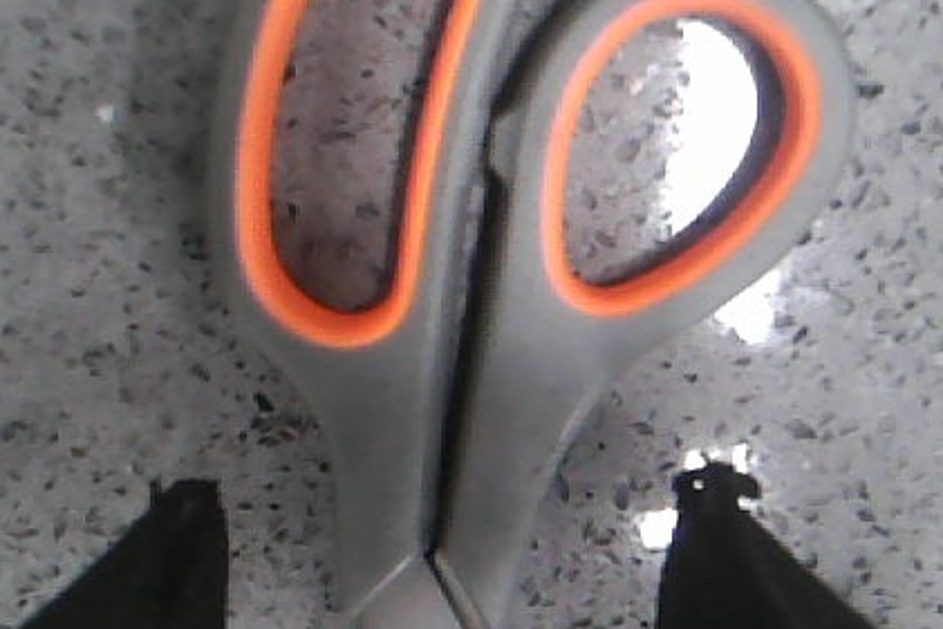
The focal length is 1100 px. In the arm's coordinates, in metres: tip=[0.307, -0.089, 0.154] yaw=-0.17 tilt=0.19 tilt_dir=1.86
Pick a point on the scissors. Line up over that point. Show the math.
Scissors: pixel (451, 412)
Where the gripper would land: (460, 460)
Error right in the picture ≈ -0.002 m
Error up in the picture ≈ 0.005 m
Picture right, in the arm's axes = (cos(yaw), sin(yaw)) = (cos(-0.17), sin(-0.17)) = (0.986, -0.169)
Picture up, in the arm's axes = (-sin(yaw), cos(yaw)) = (0.169, 0.986)
Move = error right · picture right + error up · picture up = -0.002 · (0.986, -0.169) + 0.005 · (0.169, 0.986) = (-0.001, 0.005) m
Target = tip + move = (0.307, -0.089) + (-0.001, 0.005) = (0.306, -0.084) m
Length of the move = √((-0.001)² + 0.005²) = 0.005 m
Lined up to begin with (within 0.02 m)? 0.005 < 0.02, so yes
